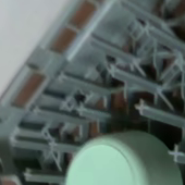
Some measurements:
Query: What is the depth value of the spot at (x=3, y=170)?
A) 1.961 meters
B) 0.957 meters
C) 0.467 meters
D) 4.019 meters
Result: C
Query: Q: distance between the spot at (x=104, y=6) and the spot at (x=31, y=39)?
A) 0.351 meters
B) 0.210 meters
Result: B
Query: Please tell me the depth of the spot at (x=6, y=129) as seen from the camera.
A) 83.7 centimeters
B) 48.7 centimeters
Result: B
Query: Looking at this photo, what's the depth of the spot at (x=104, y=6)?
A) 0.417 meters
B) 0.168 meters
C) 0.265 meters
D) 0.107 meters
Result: A
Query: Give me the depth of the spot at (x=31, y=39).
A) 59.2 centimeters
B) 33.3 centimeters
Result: A
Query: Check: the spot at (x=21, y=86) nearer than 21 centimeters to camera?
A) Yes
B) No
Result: B
